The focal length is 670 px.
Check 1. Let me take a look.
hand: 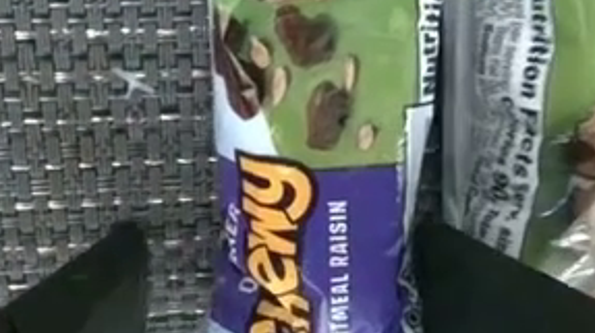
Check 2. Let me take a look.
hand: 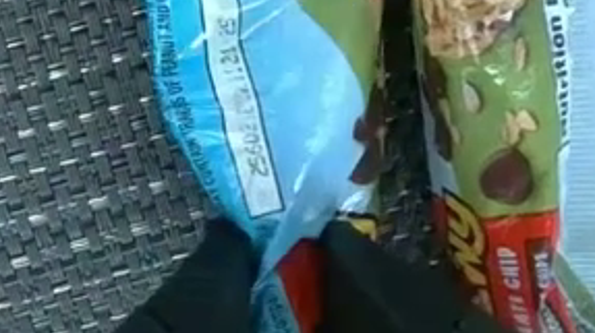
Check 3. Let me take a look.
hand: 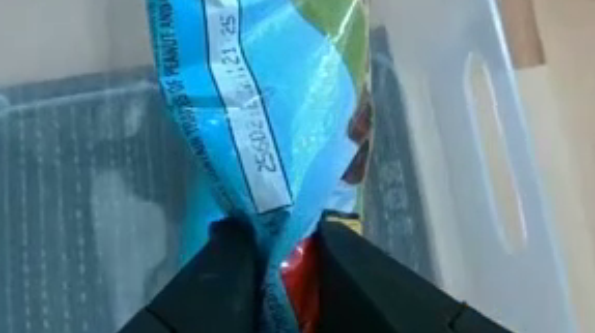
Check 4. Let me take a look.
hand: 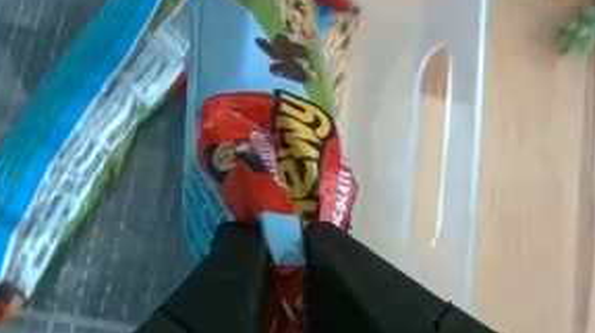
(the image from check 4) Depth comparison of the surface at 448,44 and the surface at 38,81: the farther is the surface at 448,44.
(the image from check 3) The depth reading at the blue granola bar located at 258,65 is 10.1 cm.
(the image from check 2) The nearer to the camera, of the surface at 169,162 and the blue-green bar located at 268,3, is the blue-green bar located at 268,3.
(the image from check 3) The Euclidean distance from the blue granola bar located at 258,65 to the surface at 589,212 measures 18.3 cm.
